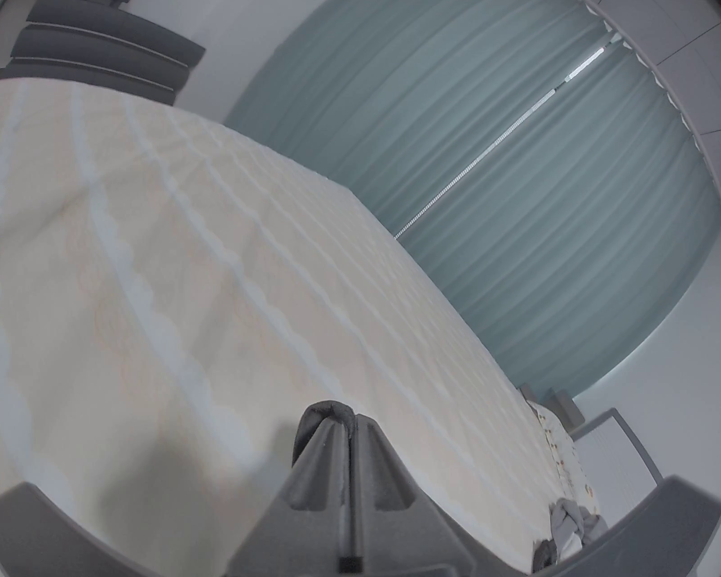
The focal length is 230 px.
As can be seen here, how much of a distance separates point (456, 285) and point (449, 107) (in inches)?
40.39

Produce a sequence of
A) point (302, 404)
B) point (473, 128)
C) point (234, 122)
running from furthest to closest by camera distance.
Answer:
point (234, 122)
point (473, 128)
point (302, 404)

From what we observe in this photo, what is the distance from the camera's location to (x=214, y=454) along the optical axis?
0.072m

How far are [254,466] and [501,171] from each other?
58.87 inches

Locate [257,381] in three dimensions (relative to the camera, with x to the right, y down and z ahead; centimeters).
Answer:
(-5.5, 5.0, 11.3)

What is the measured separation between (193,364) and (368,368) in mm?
142

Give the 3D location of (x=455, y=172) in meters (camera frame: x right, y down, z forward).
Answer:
(0.528, -0.640, 1.171)

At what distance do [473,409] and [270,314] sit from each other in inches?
13.65

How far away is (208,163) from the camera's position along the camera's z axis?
9.11 inches

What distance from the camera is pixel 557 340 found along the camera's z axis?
3.944 feet

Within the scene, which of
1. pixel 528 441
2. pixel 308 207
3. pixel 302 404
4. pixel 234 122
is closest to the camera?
pixel 302 404

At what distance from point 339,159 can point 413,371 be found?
1.404m

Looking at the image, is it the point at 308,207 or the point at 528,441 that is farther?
the point at 528,441

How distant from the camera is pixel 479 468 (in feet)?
0.699

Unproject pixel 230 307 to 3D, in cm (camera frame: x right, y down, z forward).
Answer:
(-8.1, 1.1, 13.2)

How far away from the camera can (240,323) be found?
0.426ft

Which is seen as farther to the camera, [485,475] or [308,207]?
[308,207]

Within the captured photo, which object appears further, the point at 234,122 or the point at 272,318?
the point at 234,122

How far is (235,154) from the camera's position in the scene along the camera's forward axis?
0.317 metres

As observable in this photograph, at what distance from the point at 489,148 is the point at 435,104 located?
0.391 metres

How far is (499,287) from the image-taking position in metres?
1.245

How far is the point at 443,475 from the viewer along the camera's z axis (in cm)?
16.3

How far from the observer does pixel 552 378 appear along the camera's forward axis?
4.135 feet
